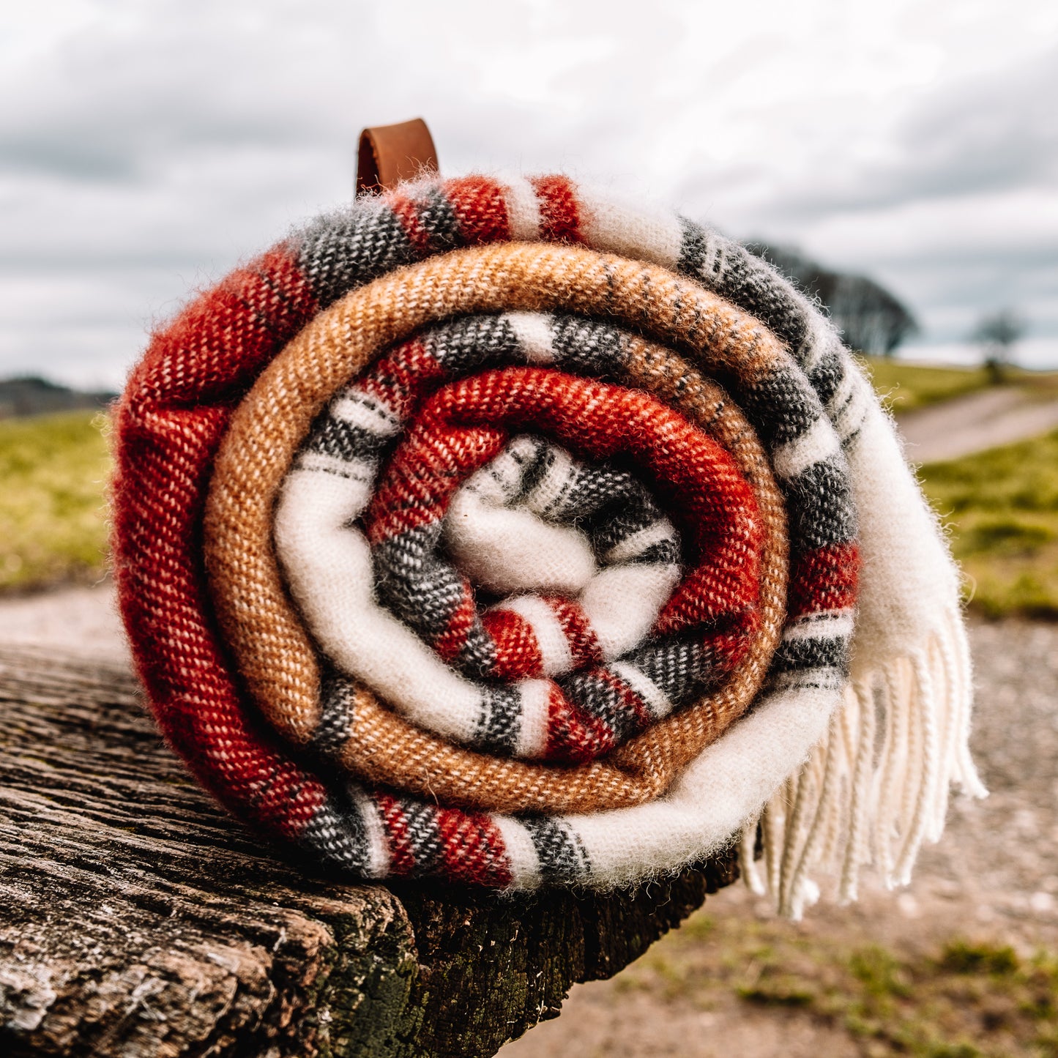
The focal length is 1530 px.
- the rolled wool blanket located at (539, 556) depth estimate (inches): 16
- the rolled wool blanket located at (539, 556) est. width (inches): 7
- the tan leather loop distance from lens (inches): 18
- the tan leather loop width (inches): 1
